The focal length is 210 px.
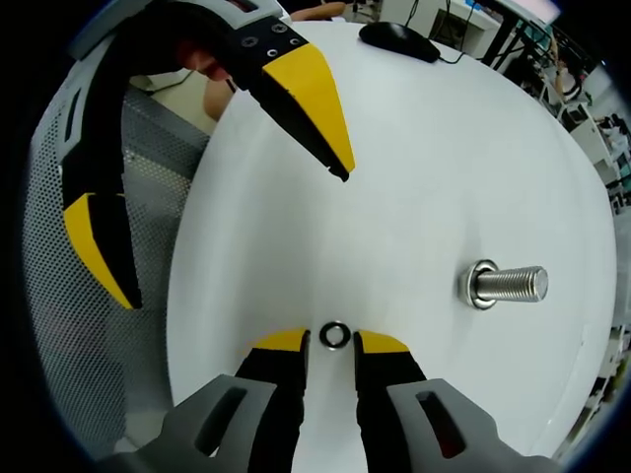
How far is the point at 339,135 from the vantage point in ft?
0.209

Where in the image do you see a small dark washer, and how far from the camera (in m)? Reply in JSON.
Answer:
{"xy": [337, 335], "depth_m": 0.122}

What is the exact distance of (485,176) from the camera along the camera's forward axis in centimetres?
14.0

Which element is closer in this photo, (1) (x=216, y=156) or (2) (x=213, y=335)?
(2) (x=213, y=335)

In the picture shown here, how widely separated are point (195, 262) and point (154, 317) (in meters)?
0.070

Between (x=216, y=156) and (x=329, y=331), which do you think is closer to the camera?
(x=329, y=331)

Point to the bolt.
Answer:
[503, 283]

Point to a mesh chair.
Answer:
(163,187)

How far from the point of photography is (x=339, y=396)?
0.372 ft

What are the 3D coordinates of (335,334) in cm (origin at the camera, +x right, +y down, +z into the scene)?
(0.8, 5.9, 12.2)

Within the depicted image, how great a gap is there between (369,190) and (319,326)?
0.096 metres

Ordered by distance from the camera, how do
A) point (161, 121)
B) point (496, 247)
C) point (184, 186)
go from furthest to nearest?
1. point (184, 186)
2. point (496, 247)
3. point (161, 121)

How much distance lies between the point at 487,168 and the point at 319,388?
231 mm

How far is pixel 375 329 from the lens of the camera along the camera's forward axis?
122mm

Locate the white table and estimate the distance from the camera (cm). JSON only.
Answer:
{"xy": [413, 177], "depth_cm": 14.0}

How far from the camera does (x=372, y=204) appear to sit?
0.137 metres

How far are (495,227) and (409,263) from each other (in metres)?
0.093

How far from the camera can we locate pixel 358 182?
0.459ft

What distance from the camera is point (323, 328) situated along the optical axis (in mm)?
122

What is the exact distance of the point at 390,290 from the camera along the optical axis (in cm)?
12.6

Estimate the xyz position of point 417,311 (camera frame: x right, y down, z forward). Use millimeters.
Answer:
(63, 47, 123)
